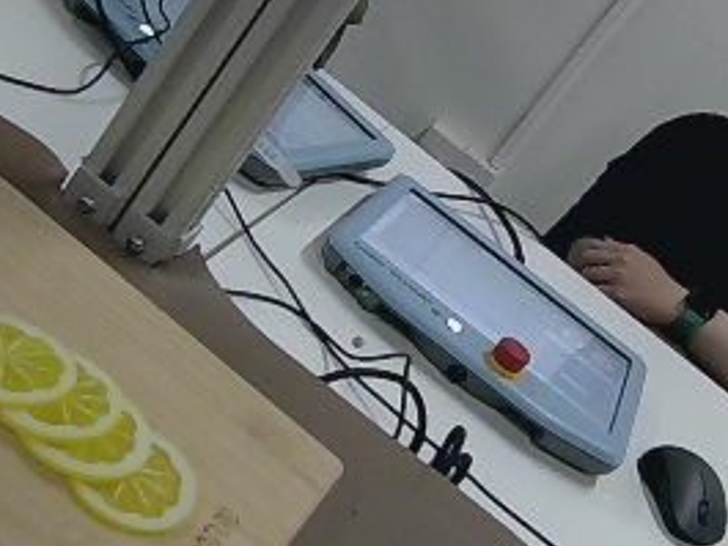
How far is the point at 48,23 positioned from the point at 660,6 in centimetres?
159.3

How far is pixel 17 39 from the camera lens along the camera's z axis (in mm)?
1008

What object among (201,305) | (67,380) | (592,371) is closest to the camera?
(67,380)

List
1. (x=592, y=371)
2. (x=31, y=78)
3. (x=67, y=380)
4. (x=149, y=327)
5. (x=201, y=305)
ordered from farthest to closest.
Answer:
(x=592, y=371) → (x=31, y=78) → (x=201, y=305) → (x=149, y=327) → (x=67, y=380)

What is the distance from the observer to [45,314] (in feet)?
1.857

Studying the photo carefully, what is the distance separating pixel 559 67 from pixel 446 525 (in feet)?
6.352

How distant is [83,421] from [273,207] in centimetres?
54.9

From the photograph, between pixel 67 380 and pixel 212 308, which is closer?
pixel 67 380

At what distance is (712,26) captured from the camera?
237.1 centimetres

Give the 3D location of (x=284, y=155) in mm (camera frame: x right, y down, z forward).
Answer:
(-66, -99, 1064)

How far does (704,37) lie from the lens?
7.818ft

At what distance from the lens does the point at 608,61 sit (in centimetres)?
244.8

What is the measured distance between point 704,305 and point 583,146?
116.3 centimetres

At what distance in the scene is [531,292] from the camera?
3.764 feet

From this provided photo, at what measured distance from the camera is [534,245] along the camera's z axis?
4.305 ft

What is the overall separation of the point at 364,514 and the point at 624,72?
1.963 meters

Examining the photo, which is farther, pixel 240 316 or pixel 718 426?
pixel 718 426

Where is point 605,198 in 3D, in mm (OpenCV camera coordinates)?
(306, -94, 1586)

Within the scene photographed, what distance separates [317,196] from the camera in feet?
3.649

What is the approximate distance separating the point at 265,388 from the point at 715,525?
53.2 cm

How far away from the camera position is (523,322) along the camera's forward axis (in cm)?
109.4

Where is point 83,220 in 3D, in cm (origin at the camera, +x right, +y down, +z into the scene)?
(-14.1, -2.7, 65.6)

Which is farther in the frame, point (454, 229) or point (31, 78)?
point (454, 229)
